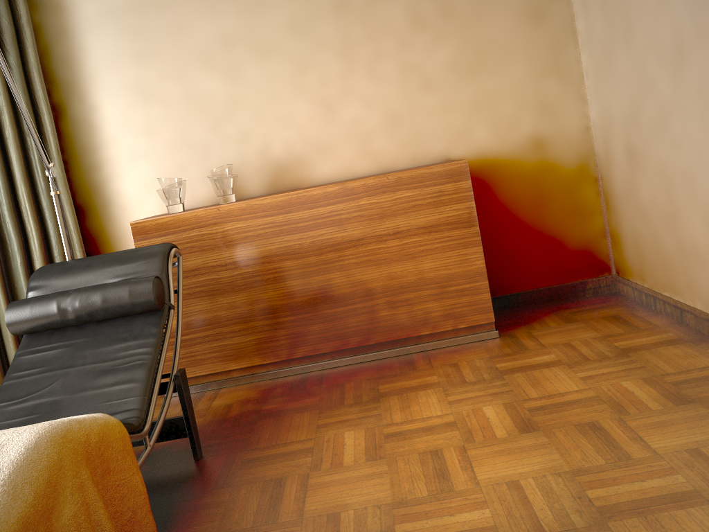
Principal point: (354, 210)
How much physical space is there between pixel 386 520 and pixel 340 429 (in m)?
0.65

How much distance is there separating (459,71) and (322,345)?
1.64 m

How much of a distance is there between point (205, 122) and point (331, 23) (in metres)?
0.88

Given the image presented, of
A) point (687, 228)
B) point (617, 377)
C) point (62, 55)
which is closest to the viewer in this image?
point (617, 377)

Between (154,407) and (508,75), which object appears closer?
(154,407)

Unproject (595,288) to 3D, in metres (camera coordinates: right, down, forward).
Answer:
(1.36, 0.44, 3.45)

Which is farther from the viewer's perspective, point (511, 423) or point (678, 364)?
point (678, 364)

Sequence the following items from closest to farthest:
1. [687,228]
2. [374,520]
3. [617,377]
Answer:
[374,520] < [617,377] < [687,228]

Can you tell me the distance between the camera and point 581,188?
11.2 ft

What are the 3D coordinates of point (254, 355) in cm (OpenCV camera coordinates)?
(-50, 71, 303)

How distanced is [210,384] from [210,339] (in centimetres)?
23

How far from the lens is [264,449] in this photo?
226 cm

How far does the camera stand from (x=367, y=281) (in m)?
3.00

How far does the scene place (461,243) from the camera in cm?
299

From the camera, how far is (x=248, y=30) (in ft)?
11.0

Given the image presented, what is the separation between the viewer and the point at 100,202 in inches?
134

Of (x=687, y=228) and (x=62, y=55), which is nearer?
(x=687, y=228)

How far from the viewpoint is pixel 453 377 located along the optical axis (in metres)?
2.63

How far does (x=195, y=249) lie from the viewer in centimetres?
299

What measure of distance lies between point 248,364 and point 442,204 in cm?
124

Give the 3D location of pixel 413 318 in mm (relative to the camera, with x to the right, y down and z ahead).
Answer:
(292, 533, 3015)

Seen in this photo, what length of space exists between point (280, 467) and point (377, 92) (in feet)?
6.65

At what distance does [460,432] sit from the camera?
2111 millimetres
